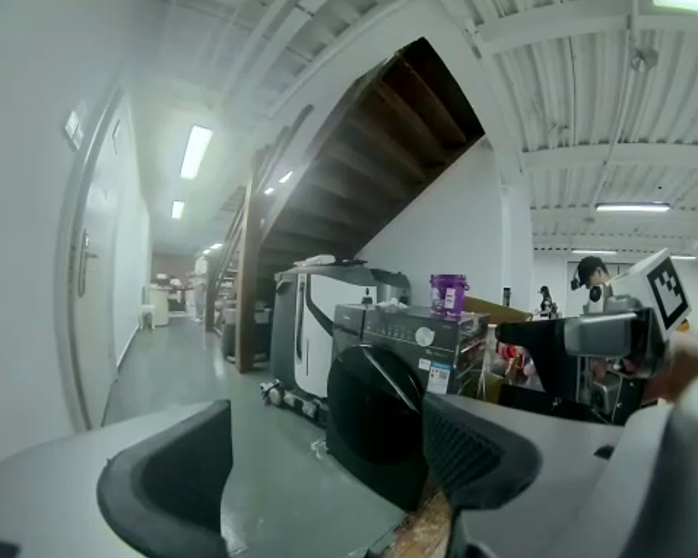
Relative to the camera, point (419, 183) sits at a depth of 221.0 cm.
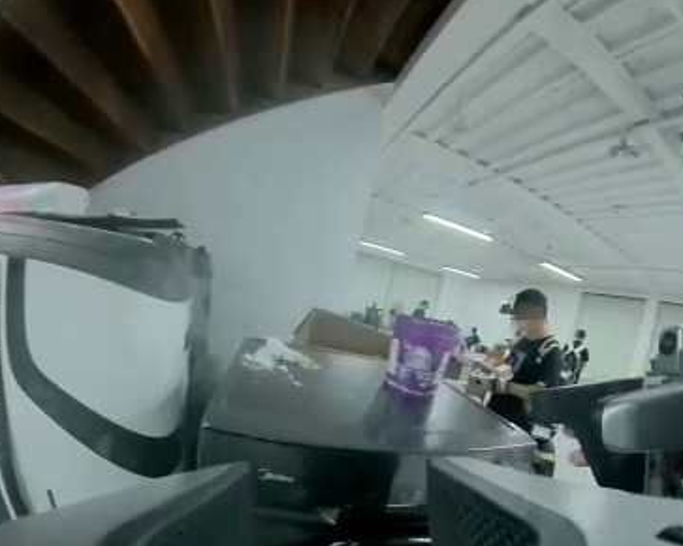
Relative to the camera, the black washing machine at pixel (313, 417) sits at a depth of 38.2 cm.
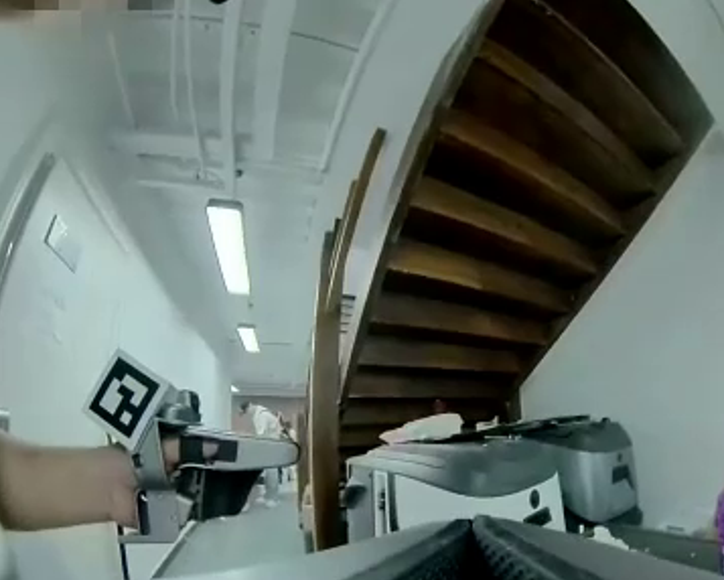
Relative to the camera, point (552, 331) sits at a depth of 161.5 cm.
